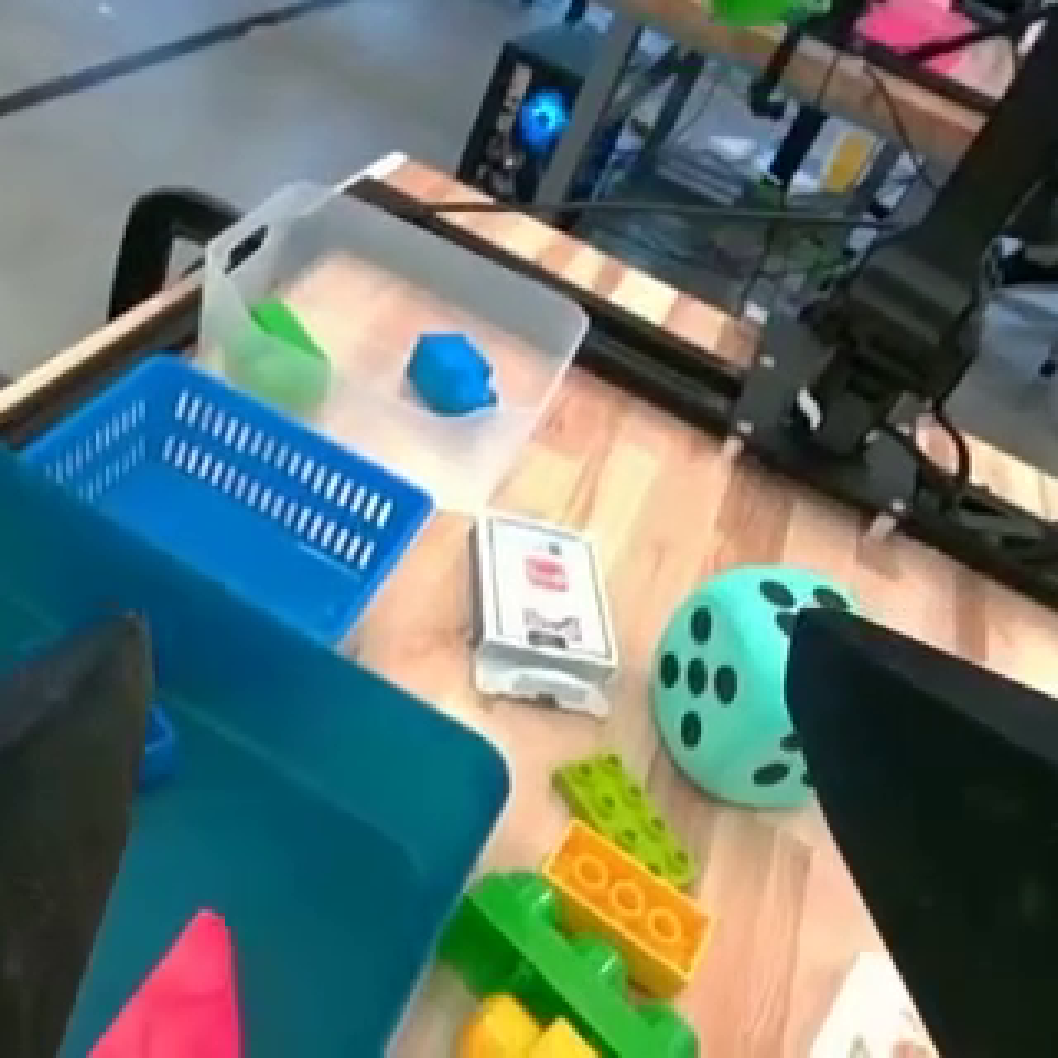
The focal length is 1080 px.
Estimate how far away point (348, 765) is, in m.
0.417
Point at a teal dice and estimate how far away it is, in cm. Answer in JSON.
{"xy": [725, 725], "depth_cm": 45.6}
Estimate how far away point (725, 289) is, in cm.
250.9
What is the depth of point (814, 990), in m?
0.423
